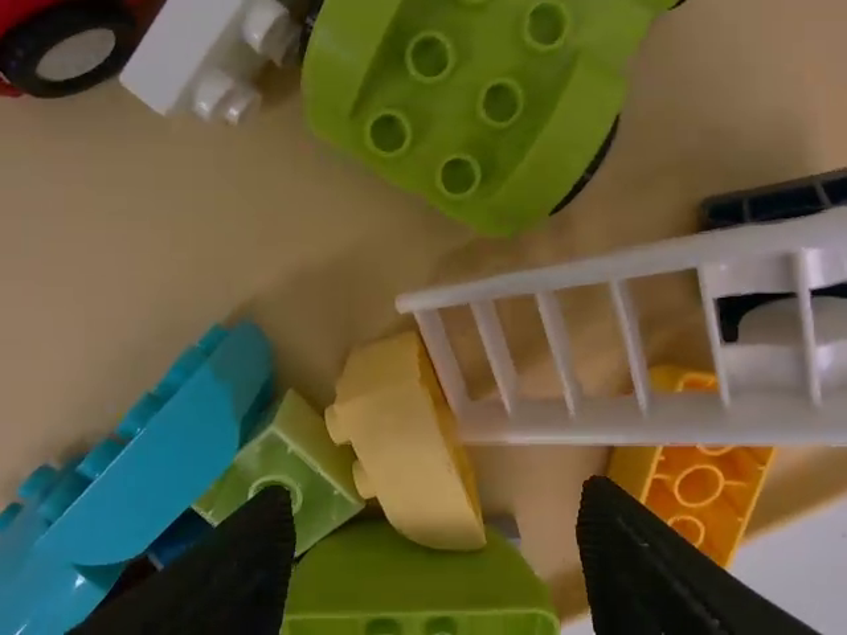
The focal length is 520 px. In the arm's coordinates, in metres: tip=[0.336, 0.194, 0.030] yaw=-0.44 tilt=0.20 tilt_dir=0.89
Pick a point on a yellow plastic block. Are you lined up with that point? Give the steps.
Yellow plastic block: pixel (389, 410)
Going straight down, the gripper lands at: (431, 439)
Offset right in the picture ≈ -0.010 m
Offset up in the picture ≈ 0.007 m
Picture right, in the arm's axes = (cos(yaw), sin(yaw)) = (cos(-0.44), sin(-0.44)) = (0.905, -0.426)
Picture up, in the arm's axes = (-sin(yaw), cos(yaw)) = (0.426, 0.905)
Move = offset right · picture right + offset up · picture up = -0.010 · (0.905, -0.426) + 0.007 · (0.426, 0.905) = (-0.006, 0.011) m
Target = tip + move = (0.336, 0.194) + (-0.006, 0.011) = (0.330, 0.205) m
Distance to move = √((-0.006)² + 0.011²) = 0.013 m
Lined up (within 0.02 m)? 0.013 < 0.02, so yes
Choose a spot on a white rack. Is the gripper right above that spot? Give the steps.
White rack: pixel (784, 371)
Going straight down, the gripper lands at: (431, 439)
Offset right in the picture ≈ 0.072 m
Offset up in the picture ≈ 0.022 m
Picture right, in the arm's axes = (cos(yaw), sin(yaw)) = (cos(-0.44), sin(-0.44)) = (0.905, -0.426)
Picture up, in the arm's axes = (-sin(yaw), cos(yaw)) = (0.426, 0.905)
Move = offset right · picture right + offset up · picture up = 0.072 · (0.905, -0.426) + 0.022 · (0.426, 0.905) = (0.075, -0.011) m
Target = tip + move = (0.336, 0.194) + (0.075, -0.011) = (0.411, 0.183) m
Distance to move = √(0.075² + (-0.011)²) = 0.076 m
Lined up (within 0.02 m)? 0.076 ≥ 0.02, so no
